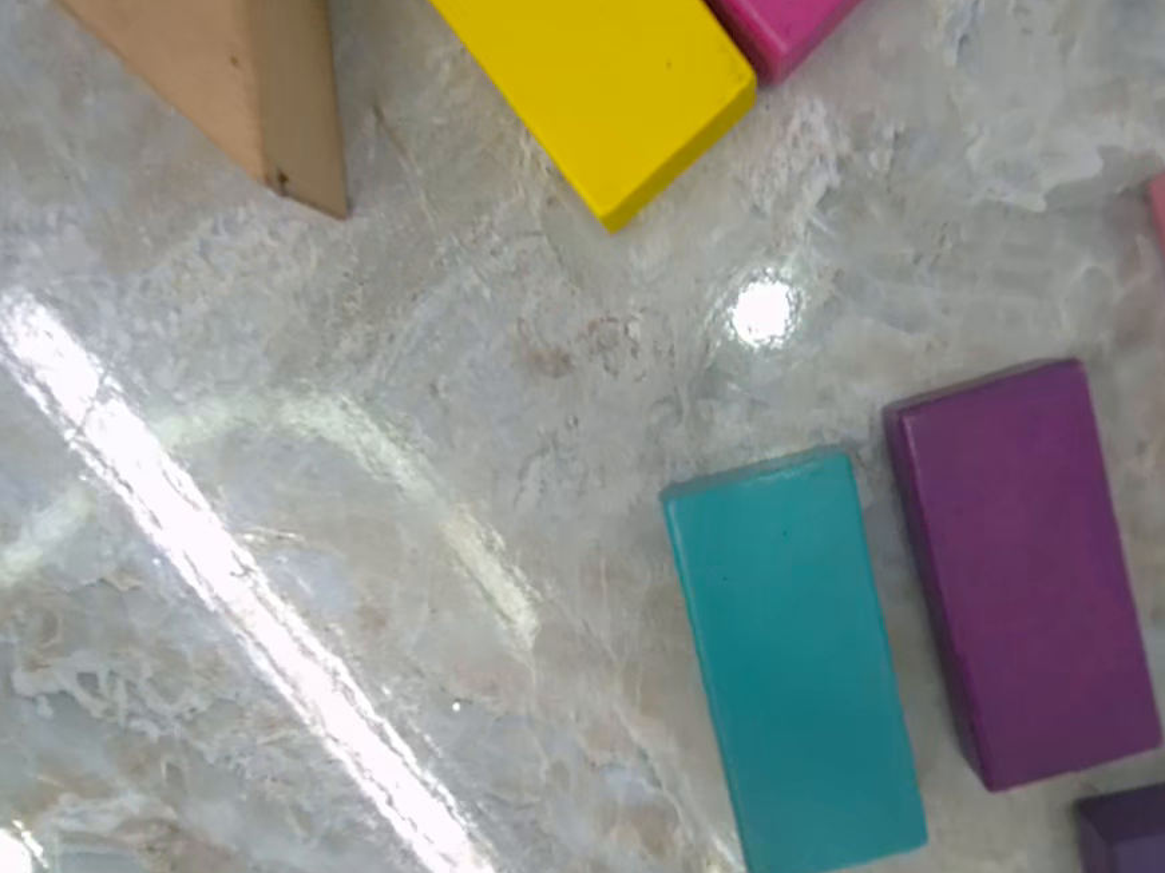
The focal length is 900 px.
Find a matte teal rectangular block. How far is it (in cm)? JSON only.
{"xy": [765, 527], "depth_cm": 13.9}
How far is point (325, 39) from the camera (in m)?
0.141
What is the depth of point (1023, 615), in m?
0.141
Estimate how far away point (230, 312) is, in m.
0.147
